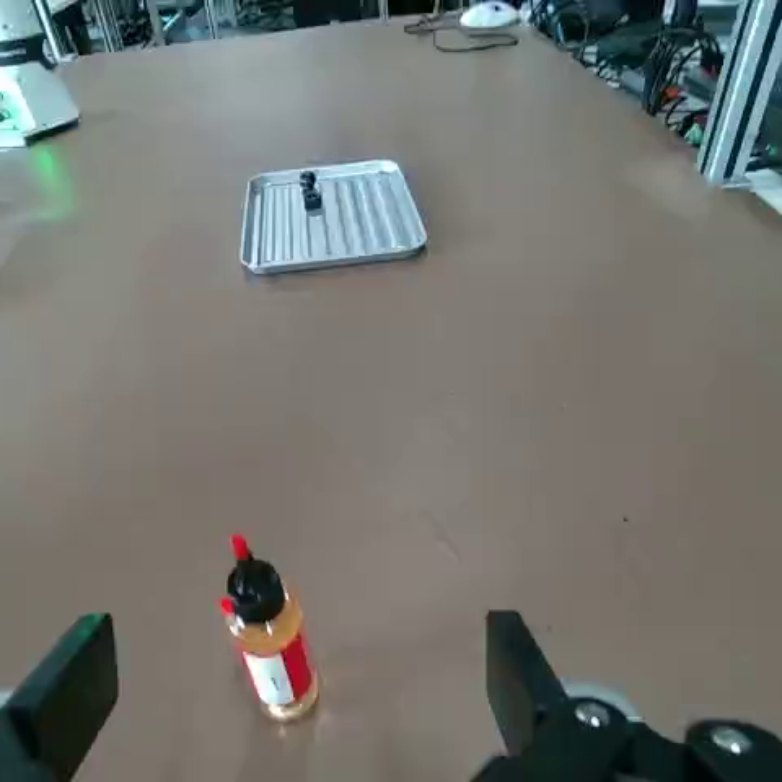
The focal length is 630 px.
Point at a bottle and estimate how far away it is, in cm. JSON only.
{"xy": [264, 615], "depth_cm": 26.0}
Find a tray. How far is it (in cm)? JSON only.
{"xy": [365, 220], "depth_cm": 72.3}
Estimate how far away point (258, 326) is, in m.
0.586
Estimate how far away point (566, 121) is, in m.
0.933
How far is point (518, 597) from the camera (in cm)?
35.4
